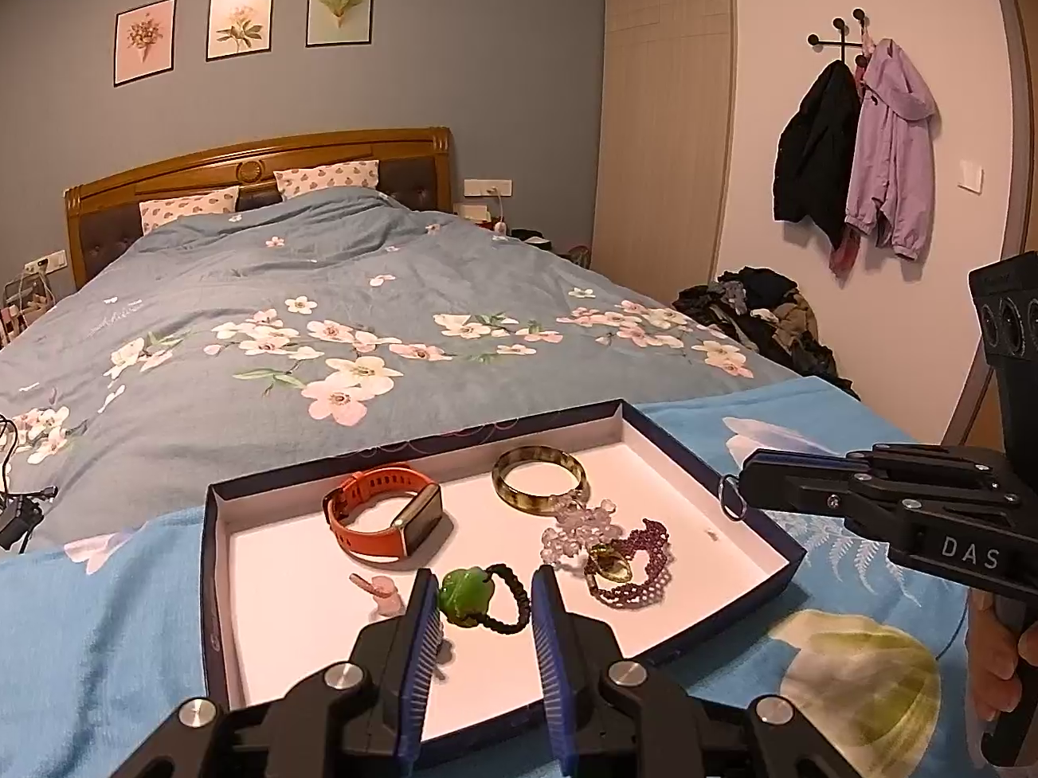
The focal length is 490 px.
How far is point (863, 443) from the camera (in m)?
0.38
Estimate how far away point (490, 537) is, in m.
0.28
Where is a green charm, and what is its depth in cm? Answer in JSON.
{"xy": [466, 592], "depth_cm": 11.7}
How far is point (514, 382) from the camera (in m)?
0.60
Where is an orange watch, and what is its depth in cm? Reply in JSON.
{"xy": [417, 520], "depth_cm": 26.2}
